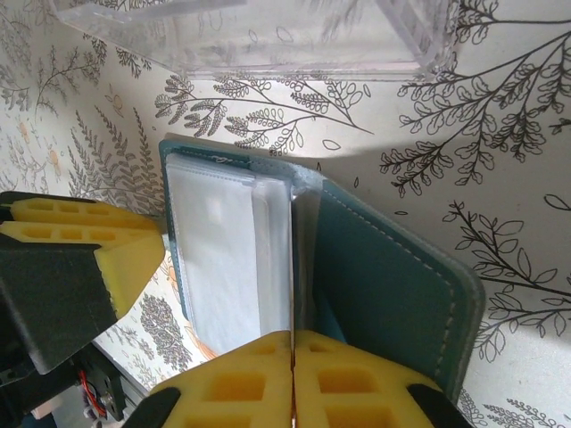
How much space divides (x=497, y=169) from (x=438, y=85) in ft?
0.084

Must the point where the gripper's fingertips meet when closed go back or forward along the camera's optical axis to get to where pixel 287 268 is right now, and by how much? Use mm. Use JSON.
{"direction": "forward", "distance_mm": 34}

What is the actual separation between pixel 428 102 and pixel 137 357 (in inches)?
11.67

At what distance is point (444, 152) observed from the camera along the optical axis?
0.091 meters

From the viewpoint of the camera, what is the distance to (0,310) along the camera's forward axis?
12.7 centimetres

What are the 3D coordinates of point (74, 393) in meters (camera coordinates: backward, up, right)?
(-0.446, -0.233, -0.277)

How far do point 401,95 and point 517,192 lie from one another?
0.038 metres

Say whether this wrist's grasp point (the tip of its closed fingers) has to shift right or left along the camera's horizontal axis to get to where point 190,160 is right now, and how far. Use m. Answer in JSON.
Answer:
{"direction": "left", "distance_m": 0.042}

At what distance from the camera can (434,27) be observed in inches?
3.26

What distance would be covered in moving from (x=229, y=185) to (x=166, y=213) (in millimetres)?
59

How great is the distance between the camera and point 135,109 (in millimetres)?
177

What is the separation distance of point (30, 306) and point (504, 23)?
0.562ft

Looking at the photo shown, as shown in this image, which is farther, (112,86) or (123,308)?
(112,86)

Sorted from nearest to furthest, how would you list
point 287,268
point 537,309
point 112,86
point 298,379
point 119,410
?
point 298,379, point 537,309, point 287,268, point 112,86, point 119,410

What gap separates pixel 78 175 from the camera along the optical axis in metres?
0.250

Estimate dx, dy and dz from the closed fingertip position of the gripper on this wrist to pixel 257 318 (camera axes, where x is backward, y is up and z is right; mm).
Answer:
(-53, -8, -14)

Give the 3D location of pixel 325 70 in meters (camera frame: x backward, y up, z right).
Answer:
(-0.104, 0.043, 0.011)

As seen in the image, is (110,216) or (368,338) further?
(110,216)

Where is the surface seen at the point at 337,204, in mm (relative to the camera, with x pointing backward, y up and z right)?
(-105, 3, 15)

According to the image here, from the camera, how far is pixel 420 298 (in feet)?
0.258

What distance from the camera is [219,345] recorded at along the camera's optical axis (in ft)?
0.573

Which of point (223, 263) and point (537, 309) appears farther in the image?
point (223, 263)

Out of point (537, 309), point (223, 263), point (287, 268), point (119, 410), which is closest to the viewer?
point (537, 309)

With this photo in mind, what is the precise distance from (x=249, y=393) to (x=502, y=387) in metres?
0.077

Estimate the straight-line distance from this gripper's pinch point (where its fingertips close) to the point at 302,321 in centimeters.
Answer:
3.4

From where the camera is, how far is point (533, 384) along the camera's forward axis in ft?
0.310

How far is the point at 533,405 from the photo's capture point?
0.317 ft
